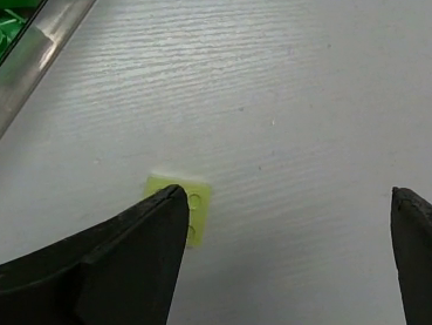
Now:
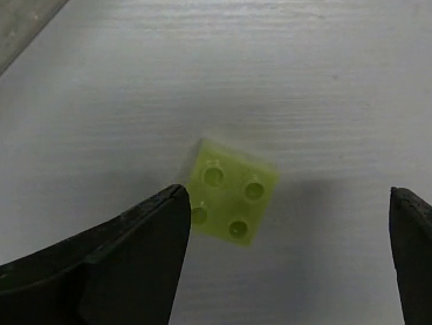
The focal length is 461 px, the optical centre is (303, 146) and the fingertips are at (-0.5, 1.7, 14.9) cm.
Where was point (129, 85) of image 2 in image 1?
[86, 145]
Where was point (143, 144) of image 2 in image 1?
[105, 188]
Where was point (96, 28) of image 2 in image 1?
[54, 109]
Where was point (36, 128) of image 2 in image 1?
[20, 191]
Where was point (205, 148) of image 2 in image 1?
[153, 181]
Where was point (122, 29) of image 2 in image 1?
[74, 106]
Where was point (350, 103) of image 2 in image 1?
[257, 126]
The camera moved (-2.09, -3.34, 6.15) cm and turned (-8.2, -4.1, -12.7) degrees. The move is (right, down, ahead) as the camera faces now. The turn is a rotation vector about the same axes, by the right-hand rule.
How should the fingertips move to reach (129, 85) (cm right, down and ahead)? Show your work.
Same point in image 1: (86, 145)
Lens distortion: small
With the camera's turn undone = (86, 145) rotated by (8.2, 4.1, 12.7) degrees = (134, 36)
Parallax in y = 36 − 85 = -49 px
Pixels from centre = 36 − 146 = -110 px
Depth = (focal length × move down − pixels from centre × move ahead) ÷ parallax = (461 × (-3.34) − (-110) × 6.15) ÷ (-49) = (-1539.74 − (-676.5)) ÷ (-49) = -863.24 ÷ (-49) = 17.6 cm
Right of the camera = (x − centre x) × depth ÷ focal length = (129 − 303) × 17.6 ÷ 461 = -6.6 cm
Down from the camera = (y − centre y) × depth ÷ focal length = (85 − 146) × 17.6 ÷ 461 = -2.3 cm
From the fingertips = (right, down, depth) − fingertips = (-6.6, -2.3, 17.6) − (-0.5, 1.7, 14.9) = (-6.1, -4.0, 2.7) cm
Is that point where the fingertips would close? no
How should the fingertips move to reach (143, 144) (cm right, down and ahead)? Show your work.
Same point in image 1: (105, 188)
Lens distortion: small
With the camera's turn undone = (105, 188) rotated by (8.2, 4.1, 12.7) degrees = (145, 82)
Parallax in y = 82 − 144 = -62 px
Pixels from centre = 82 − 146 = -64 px
Depth = (focal length × move down − pixels from centre × move ahead) ÷ parallax = (461 × (-3.34) − (-64) × 6.15) ÷ (-62) = (-1539.74 − (-393.6)) ÷ (-62) = -1146.14 ÷ (-62) = 18.5 cm
Right of the camera = (x − centre x) × depth ÷ focal length = (143 − 303) × 18.5 ÷ 461 = -6.4 cm
Down from the camera = (y − centre y) × depth ÷ focal length = (144 − 146) × 18.5 ÷ 461 = -0.1 cm
From the fingertips = (right, down, depth) − fingertips = (-6.4, -0.1, 18.5) − (-0.5, 1.7, 14.9) = (-5.9, -1.8, 3.6) cm
Is that point where the fingertips would close? no
